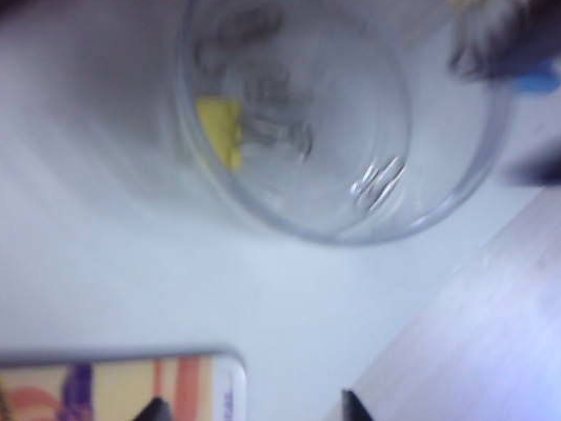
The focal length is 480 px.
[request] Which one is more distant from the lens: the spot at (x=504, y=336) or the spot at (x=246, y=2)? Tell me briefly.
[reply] Farther: the spot at (x=504, y=336)
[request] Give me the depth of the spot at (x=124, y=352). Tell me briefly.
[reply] 0.182 m, roughly.
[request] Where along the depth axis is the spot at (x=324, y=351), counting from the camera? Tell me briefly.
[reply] Close to 0.199 m.
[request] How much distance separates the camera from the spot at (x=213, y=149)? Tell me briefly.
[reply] About 0.188 m.
